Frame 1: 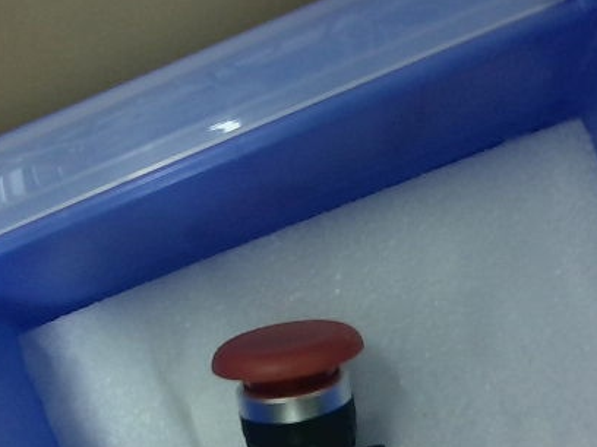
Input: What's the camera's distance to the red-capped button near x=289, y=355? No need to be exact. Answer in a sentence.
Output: The red-capped button near x=289, y=355 sits about 16 cm away.
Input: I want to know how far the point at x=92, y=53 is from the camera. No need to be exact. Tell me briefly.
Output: Roughly 22 cm from the viewpoint.
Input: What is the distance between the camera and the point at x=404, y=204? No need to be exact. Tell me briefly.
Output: Close to 19 cm.
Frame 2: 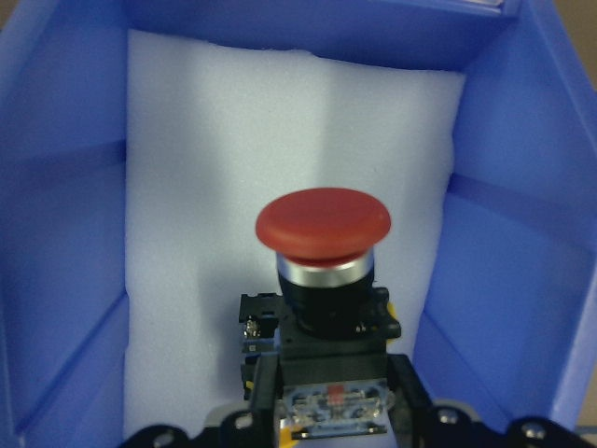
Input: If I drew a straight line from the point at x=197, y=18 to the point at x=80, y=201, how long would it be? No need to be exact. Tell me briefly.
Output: Straight line: 10 cm.
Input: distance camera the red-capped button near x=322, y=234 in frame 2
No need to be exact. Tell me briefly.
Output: About 14 cm.
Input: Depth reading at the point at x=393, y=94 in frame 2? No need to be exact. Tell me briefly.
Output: Depth: 23 cm.
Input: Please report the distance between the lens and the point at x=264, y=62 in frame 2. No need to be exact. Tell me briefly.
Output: Estimated at 22 cm.
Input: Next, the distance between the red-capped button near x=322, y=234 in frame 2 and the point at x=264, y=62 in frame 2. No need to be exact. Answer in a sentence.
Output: The distance is about 12 cm.
